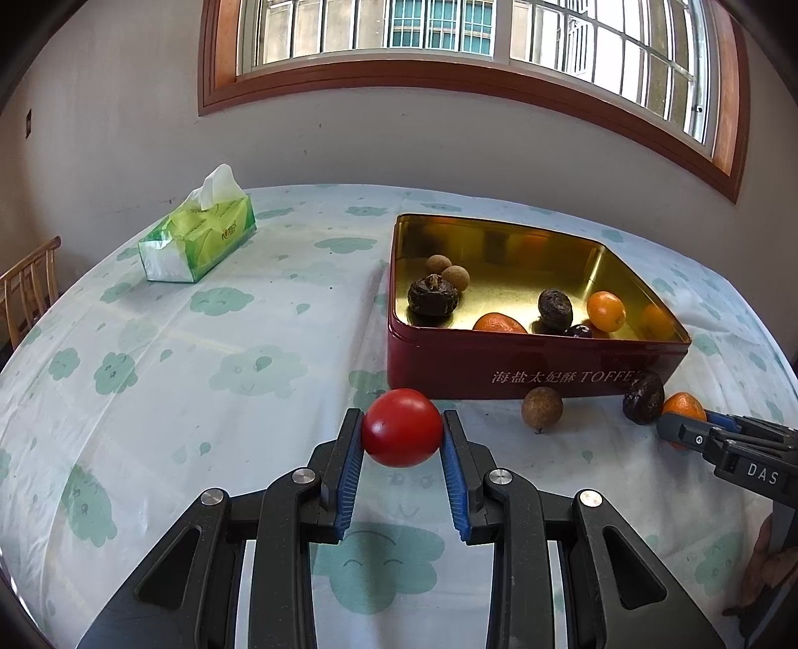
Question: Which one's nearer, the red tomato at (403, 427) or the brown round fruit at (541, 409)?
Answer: The red tomato, I think.

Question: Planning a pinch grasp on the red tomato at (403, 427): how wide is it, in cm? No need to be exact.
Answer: It's about 3 cm across.

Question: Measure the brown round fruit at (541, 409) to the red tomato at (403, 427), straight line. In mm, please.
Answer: Approximately 94 mm.

